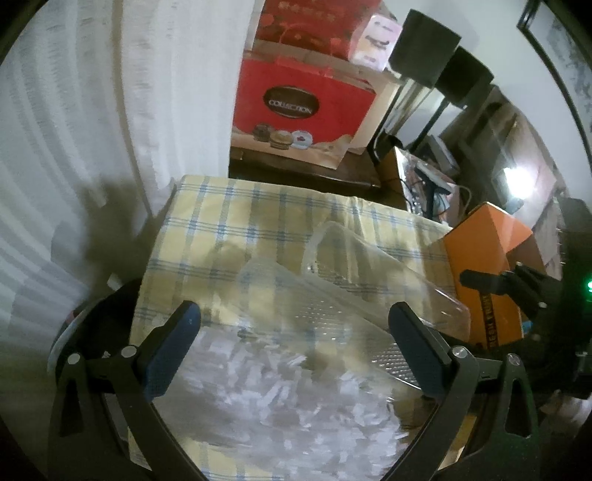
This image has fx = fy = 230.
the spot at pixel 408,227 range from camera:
28.1cm
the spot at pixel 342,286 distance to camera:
21.4cm
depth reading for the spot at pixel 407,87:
73.1cm
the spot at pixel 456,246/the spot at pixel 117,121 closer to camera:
The spot at pixel 117,121
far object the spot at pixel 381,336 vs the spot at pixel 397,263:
The spot at pixel 397,263
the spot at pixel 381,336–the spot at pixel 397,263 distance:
9.0cm
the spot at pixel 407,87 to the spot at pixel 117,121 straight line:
103.1cm
